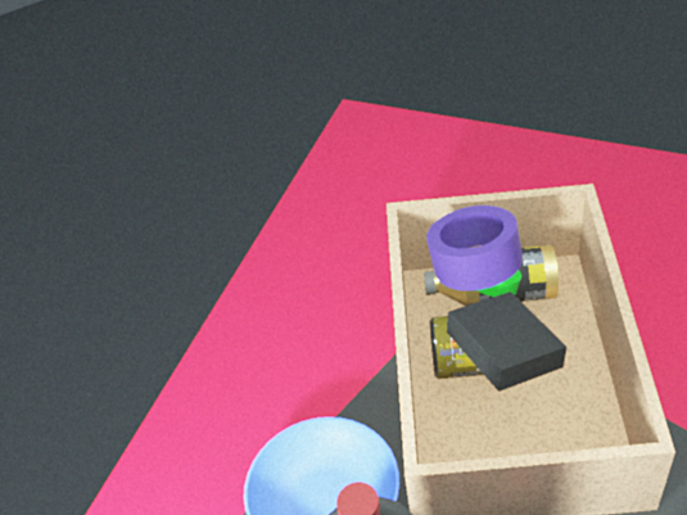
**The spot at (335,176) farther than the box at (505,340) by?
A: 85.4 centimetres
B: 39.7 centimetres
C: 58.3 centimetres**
B: 39.7 centimetres

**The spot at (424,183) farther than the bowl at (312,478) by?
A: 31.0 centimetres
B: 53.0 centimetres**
A: 31.0 centimetres

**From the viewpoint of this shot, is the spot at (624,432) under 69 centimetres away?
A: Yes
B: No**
B: No

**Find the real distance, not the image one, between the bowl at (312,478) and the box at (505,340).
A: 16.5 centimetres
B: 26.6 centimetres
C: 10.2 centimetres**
B: 26.6 centimetres

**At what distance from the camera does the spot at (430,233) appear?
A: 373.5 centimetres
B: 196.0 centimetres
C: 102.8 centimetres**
C: 102.8 centimetres

